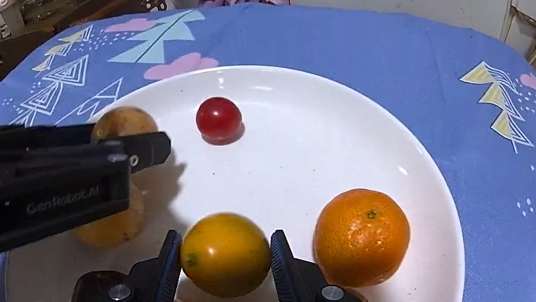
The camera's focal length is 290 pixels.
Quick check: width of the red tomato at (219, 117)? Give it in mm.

30 millimetres

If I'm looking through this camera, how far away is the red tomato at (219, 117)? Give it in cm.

18.9 centimetres

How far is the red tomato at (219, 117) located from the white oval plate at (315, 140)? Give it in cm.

6.7 centimetres

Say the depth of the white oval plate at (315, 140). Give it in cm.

19.0 centimetres

